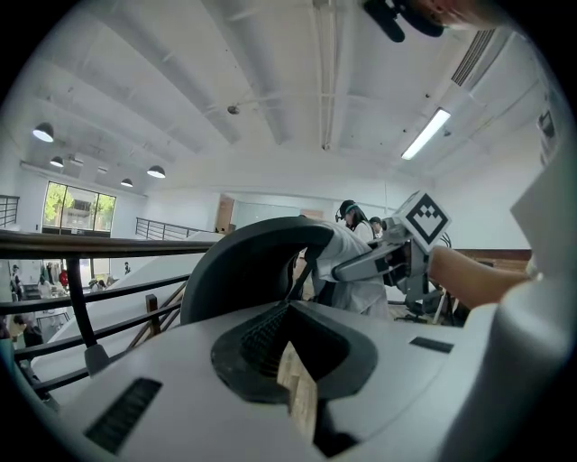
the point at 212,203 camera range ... 3.77 m
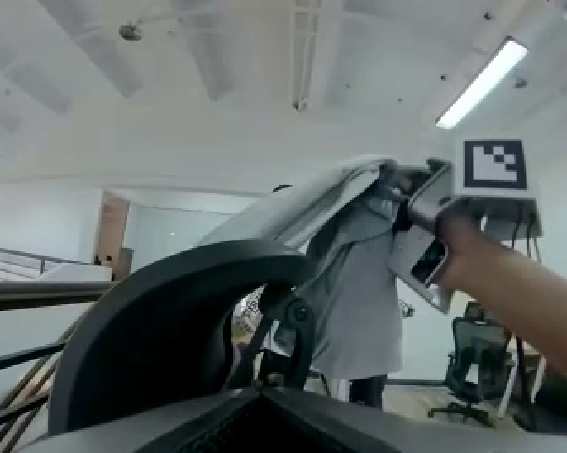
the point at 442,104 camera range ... 2.75 m
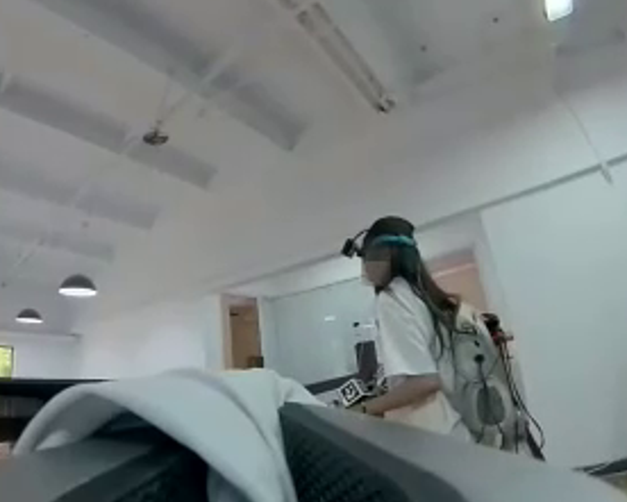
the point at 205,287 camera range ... 4.43 m
